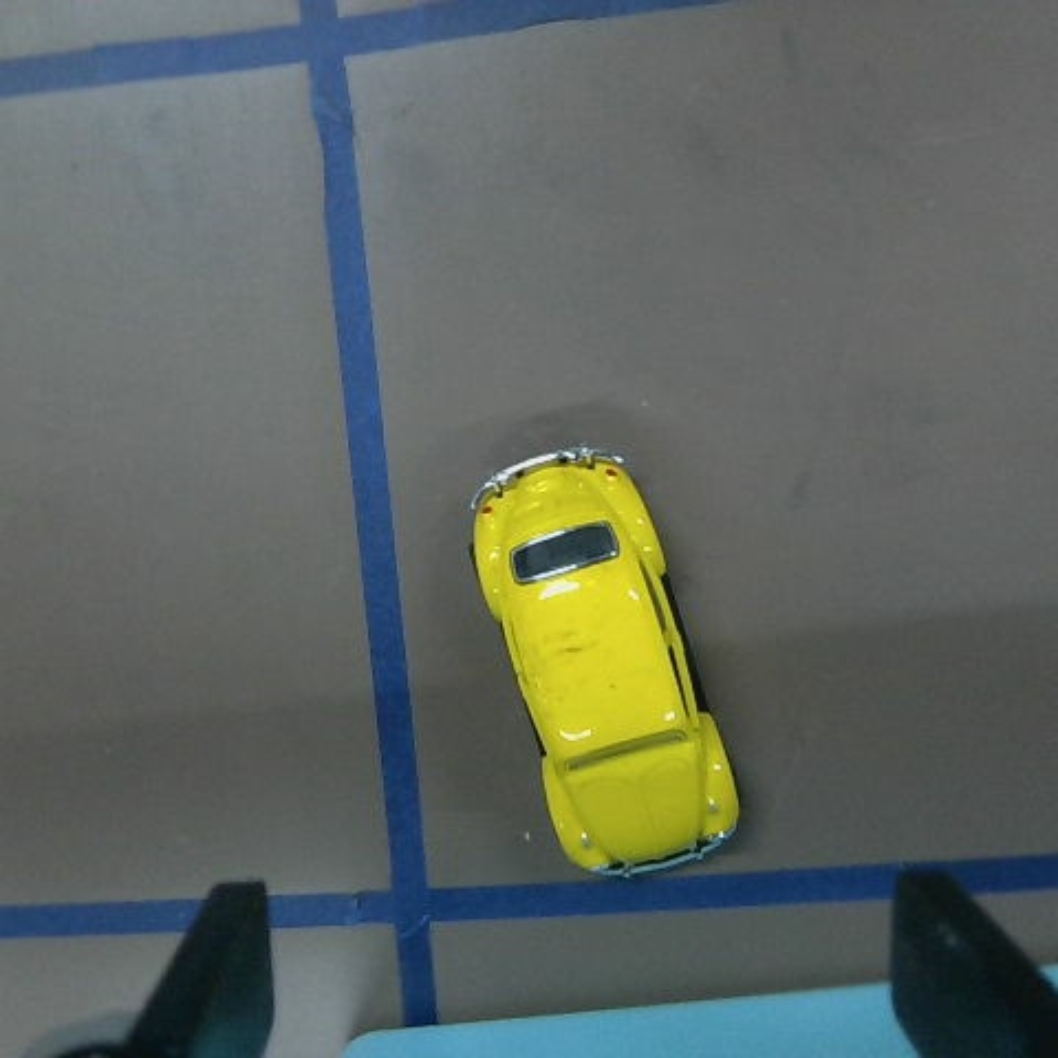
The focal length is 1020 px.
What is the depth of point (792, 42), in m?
0.261
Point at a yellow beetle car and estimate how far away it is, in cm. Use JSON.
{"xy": [569, 560], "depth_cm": 24.8}
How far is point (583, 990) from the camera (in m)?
0.287
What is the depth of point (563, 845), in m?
0.265
